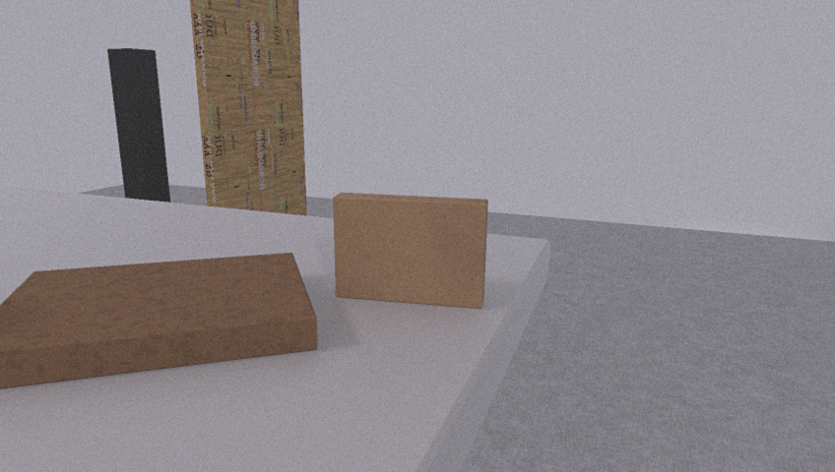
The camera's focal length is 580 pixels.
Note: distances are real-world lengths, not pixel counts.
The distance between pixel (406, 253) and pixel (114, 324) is 0.123 metres.
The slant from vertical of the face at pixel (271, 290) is 90°.
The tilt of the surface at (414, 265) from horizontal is 90°.
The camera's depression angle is 15°.
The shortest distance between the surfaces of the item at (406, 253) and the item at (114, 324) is 0.016 metres.
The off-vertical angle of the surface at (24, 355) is 0°.
